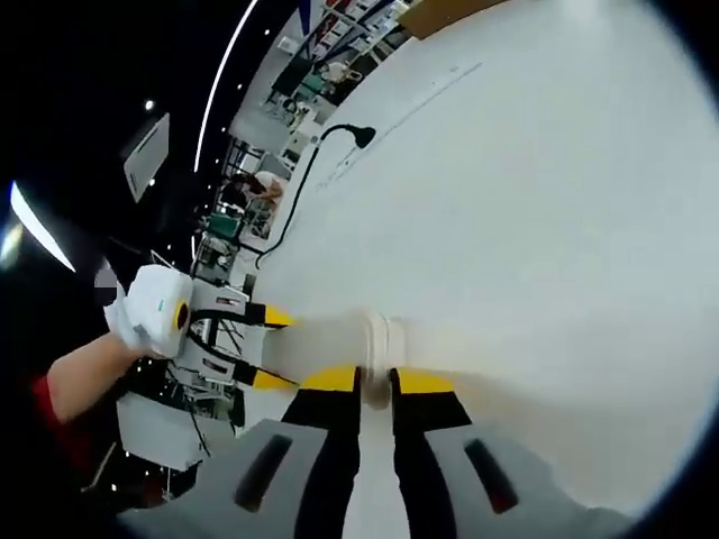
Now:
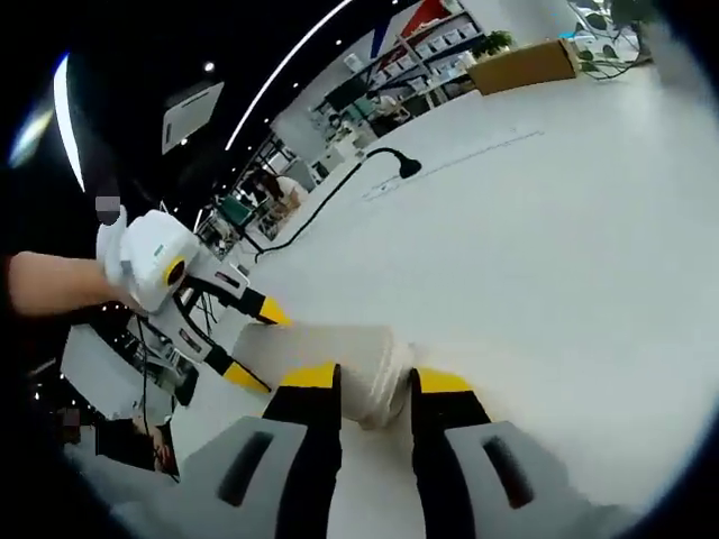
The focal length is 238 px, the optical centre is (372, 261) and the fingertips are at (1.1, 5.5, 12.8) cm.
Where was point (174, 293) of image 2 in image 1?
[187, 333]
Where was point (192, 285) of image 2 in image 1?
[205, 316]
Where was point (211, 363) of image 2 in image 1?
[241, 379]
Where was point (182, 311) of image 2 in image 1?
[200, 343]
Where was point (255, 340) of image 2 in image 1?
[276, 344]
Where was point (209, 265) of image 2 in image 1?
[208, 295]
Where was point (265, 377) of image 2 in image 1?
[293, 377]
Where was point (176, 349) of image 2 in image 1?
[208, 379]
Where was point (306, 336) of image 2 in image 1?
[313, 328]
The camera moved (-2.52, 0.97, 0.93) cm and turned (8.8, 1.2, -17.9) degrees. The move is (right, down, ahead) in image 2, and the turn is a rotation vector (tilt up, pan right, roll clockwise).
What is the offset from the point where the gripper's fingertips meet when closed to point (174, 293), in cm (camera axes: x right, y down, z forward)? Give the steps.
In image 1: (187, 333)
Lens distortion: too large to triangulate
Depth by eye: about 15.2 cm
Right of the camera: about -17.2 cm
Down from the camera: about 2.8 cm
From the fingertips = (right, down, depth) - fingertips = (-17.2, 2.8, 15.2) - (1.1, 5.5, 12.8) = (-18.3, -2.7, 2.4) cm
If I closed now, would that point be between the fingertips? no
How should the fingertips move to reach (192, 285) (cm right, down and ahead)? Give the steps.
In image 1: (205, 316)
Lens distortion: too large to triangulate
Depth by eye: about 17.6 cm
Right of the camera: about -16.9 cm
Down from the camera: about 2.3 cm
From the fingertips = (right, down, depth) - fingertips = (-16.9, 2.3, 17.6) - (1.1, 5.5, 12.8) = (-18.0, -3.2, 4.8) cm
If I closed now, would that point be between the fingertips? no
